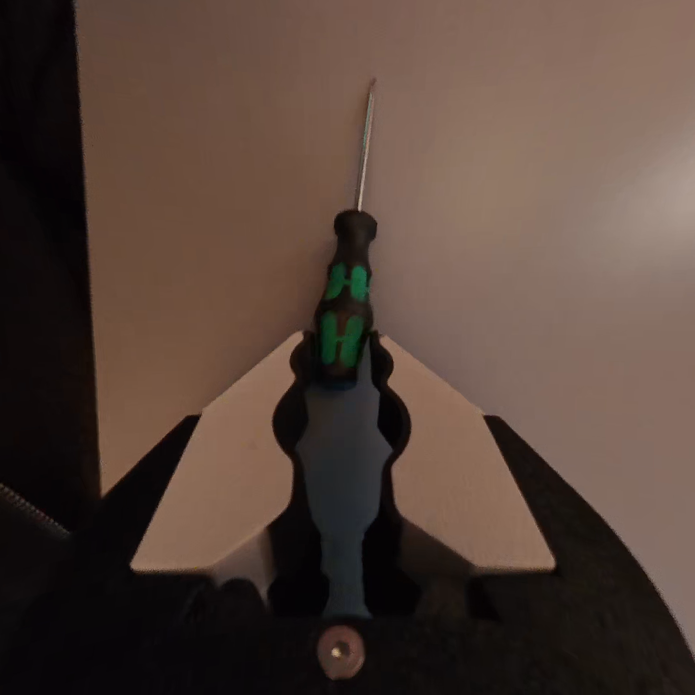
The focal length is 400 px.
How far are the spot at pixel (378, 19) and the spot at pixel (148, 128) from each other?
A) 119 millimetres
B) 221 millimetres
A
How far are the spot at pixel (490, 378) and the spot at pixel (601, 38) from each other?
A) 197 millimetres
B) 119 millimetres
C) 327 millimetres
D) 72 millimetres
A
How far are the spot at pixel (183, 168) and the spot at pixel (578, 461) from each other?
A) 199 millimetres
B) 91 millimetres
A
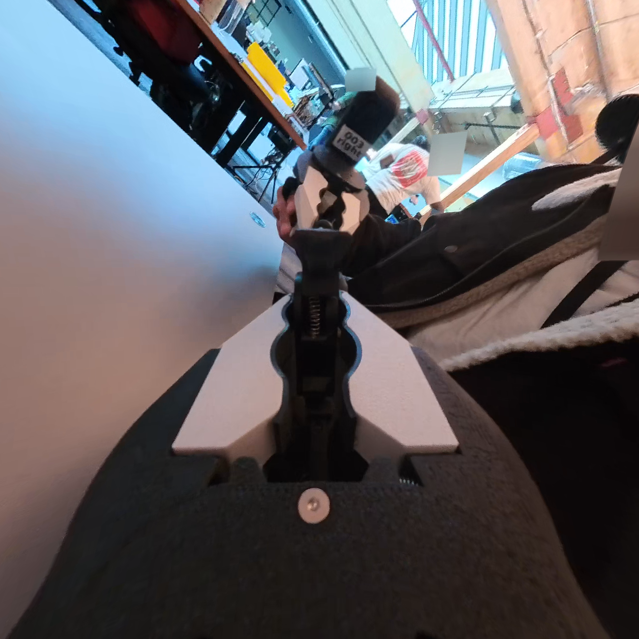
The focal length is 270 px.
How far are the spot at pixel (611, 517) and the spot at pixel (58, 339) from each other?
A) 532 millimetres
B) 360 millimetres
B
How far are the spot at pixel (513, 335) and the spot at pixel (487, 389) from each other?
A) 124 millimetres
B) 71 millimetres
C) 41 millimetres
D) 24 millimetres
B
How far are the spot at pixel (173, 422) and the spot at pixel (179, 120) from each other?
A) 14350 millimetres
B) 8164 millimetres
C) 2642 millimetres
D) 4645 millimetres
C
